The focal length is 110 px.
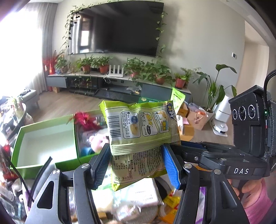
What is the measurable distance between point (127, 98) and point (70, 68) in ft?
4.172

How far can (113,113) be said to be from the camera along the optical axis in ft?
0.348

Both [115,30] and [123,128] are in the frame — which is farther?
[115,30]

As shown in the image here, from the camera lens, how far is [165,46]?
45.23 inches

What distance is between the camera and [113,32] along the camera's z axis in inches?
46.03

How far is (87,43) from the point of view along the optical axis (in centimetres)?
133.0

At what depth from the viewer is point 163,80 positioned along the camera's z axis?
128.9cm

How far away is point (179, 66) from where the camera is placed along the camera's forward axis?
135.2 cm

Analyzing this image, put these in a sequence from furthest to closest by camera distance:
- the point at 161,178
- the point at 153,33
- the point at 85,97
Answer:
the point at 85,97
the point at 153,33
the point at 161,178

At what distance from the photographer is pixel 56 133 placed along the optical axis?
1.109 feet

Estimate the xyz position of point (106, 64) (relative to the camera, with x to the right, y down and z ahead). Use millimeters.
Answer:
(-458, -788, 1388)

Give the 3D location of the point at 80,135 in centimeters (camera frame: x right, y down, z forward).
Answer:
(-19.1, 6.0, 32.0)

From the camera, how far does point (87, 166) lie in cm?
7.2

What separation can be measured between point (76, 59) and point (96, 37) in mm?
604

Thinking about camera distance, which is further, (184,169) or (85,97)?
(85,97)

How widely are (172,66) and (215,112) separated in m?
1.004

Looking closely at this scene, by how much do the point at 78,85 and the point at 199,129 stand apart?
205.2 cm
